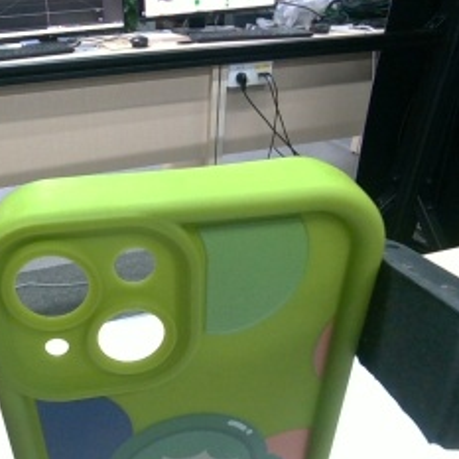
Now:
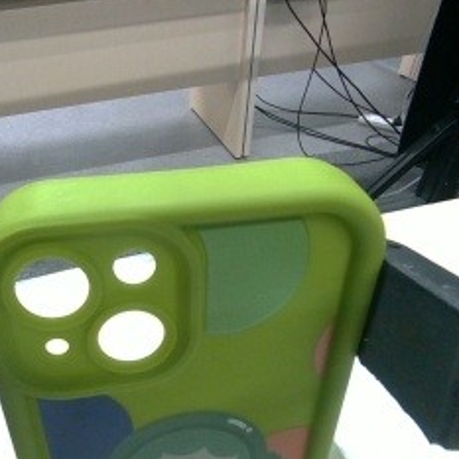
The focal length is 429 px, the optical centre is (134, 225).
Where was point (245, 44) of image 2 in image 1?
[210, 126]
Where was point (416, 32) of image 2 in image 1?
[356, 117]
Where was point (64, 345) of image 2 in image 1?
moved
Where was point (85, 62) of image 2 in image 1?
[65, 141]
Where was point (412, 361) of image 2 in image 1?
on the gripper
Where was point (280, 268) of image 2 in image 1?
moved
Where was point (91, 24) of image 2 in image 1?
[71, 109]
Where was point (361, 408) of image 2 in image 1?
hidden
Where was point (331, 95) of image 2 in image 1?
hidden
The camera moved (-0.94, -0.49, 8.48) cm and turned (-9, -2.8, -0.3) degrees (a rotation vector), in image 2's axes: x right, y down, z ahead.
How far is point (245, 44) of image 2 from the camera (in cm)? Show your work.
Match in image 1: (210, 126)
Lens distortion: small
Corrected for the turn = (210, 126) rotated by (9, 2.8, 0.3) degrees = (237, 51)
Parallax in x = 237 − 245 = -8 px, too small to triangulate
Depth by eye ≈ 145.1 cm
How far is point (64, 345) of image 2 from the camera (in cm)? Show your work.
Match in image 1: it moved, so can't triangulate
Depth by eye ≈ 8.3 cm
